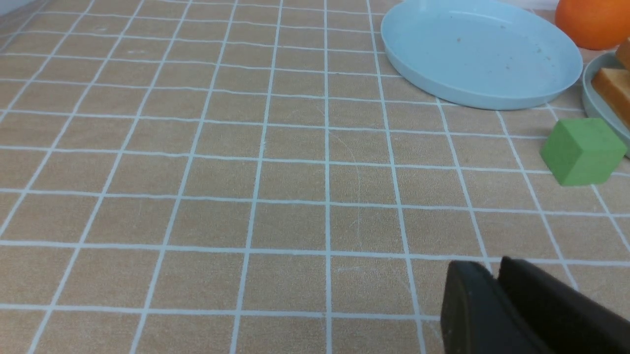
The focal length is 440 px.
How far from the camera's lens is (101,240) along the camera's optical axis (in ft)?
0.855

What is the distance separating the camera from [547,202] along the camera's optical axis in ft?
1.005

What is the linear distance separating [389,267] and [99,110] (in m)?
0.247

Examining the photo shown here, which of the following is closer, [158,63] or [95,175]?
[95,175]

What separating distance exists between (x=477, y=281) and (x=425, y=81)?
29.8cm

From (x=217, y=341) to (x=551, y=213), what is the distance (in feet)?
0.747

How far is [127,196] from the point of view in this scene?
0.934 feet

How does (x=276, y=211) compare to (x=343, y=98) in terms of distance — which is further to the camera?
(x=343, y=98)

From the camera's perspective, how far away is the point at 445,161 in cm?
32.8

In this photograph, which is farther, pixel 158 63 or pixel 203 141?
pixel 158 63

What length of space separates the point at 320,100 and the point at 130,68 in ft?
0.546

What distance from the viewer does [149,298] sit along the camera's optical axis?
0.779 feet

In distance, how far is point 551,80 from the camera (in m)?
0.403

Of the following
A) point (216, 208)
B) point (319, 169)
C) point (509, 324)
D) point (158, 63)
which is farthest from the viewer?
point (158, 63)

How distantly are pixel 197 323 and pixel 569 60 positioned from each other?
39.2cm

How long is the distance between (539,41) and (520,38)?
19 mm

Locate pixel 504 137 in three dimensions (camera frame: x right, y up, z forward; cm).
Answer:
(14.7, 3.5, 35.2)

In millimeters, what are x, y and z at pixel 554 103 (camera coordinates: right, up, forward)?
(206, 69, 389)

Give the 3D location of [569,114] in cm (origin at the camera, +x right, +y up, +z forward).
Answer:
(21.3, 5.7, 37.8)

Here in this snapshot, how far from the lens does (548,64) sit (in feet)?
1.391

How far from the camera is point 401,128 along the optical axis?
0.351 metres

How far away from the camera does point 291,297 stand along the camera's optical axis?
243 mm

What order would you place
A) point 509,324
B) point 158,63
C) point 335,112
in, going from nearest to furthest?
point 509,324, point 335,112, point 158,63
